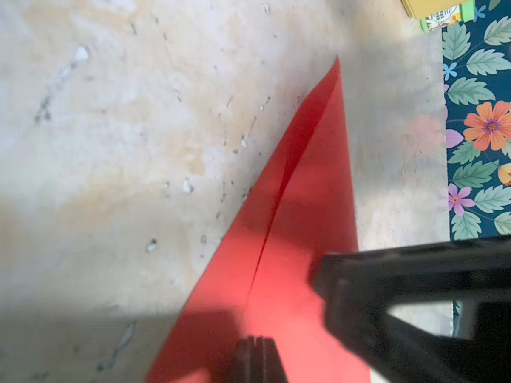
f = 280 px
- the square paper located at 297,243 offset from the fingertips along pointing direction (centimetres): 3.4
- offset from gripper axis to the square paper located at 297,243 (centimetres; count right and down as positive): [1.5, -1.6]
